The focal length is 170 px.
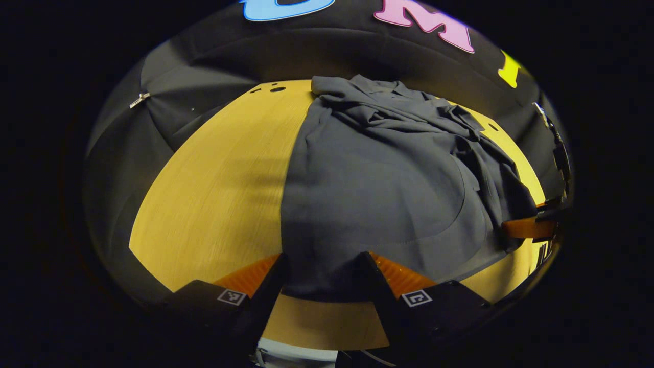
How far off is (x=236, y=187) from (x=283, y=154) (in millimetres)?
83

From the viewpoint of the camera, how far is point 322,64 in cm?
40.3

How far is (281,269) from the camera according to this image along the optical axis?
0.363 ft

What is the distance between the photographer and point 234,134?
26.5 centimetres

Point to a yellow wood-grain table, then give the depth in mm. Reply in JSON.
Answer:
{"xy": [214, 184], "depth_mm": 188}

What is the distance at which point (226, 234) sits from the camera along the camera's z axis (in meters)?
0.145

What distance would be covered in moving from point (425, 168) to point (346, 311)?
20.3cm

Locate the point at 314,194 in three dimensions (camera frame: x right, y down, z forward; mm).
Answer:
(-12, 8, 167)

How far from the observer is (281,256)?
0.122m

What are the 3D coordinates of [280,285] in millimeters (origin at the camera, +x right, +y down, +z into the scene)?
(-36, 85, 102)

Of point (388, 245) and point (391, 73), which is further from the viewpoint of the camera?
point (391, 73)

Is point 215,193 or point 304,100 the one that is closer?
point 215,193

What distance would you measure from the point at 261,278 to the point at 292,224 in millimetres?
70

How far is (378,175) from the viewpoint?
0.594 feet

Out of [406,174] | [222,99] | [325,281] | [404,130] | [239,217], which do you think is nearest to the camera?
[325,281]

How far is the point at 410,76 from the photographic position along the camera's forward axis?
1.268 ft

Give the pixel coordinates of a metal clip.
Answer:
(139, 99)

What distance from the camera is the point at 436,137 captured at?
21.2cm

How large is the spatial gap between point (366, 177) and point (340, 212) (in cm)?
5.7
